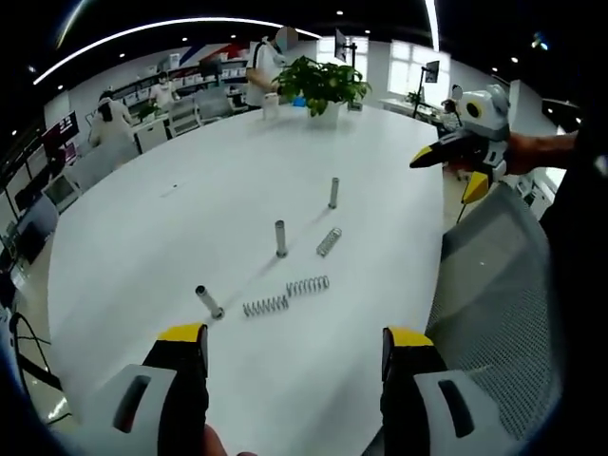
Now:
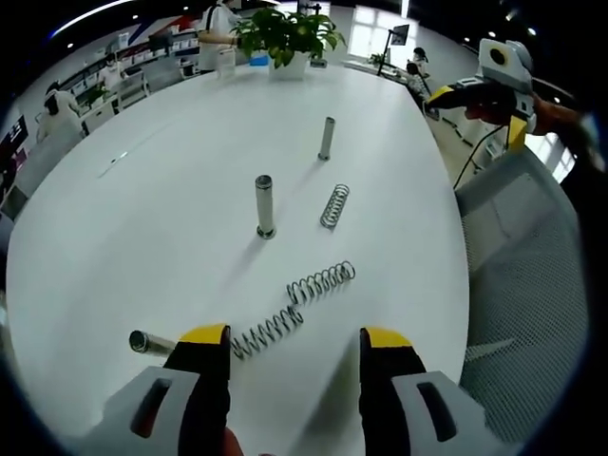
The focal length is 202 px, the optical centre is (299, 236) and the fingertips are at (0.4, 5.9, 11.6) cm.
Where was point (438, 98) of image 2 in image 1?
[418, 159]
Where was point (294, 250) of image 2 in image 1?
[295, 267]
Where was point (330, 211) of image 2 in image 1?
[324, 245]
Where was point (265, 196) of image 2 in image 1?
[280, 232]
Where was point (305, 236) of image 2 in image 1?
[305, 259]
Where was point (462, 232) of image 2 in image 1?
[436, 269]
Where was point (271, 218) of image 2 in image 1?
[284, 246]
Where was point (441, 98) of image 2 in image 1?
[421, 158]
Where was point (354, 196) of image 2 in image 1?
[346, 236]
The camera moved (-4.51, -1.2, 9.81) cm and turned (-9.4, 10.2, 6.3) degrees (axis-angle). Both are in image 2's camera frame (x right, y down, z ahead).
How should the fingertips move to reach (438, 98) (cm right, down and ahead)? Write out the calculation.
In image 1: (418, 159)
Lens distortion: too large to triangulate
Depth by eye ≈ 14.6 cm
Right of the camera ≈ 15.9 cm
Down from the camera ≈ -15.8 cm
Offset = (right, down, depth) - fingertips = (15.9, -15.8, 14.6) - (0.4, 5.9, 11.6) = (15.5, -21.7, 3.0) cm
Between the fingers? no
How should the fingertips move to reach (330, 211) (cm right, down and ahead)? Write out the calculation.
In image 1: (324, 245)
Lens distortion: small
With the camera's turn undone = (324, 245) rotated by (9.4, -10.2, -6.3) degrees = (287, 211)
Parallax in x = 287 - 330 = -43 px
Pixels from centre = 287 - 299 = -12 px
Depth = (focal length · move right - pixels from centre · move ahead) / parallax = (202 · (-4.51) - (-12) · 9.81) / (-43) = (-911.02 - (-117.72)) / (-43) = -793.3 / (-43) = 18.4 cm
Right of the camera = (x - centre x) · depth / focal length = (330 - 299) · 18.4 / 202 = 2.8 cm
Down from the camera = (y - centre y) · depth / focal length = (211 - 236) · 18.4 / 202 = -2.3 cm
Offset = (right, down, depth) - fingertips = (2.8, -2.3, 18.4) - (0.4, 5.9, 11.6) = (2.4, -8.2, 6.8) cm
Between the fingers? no
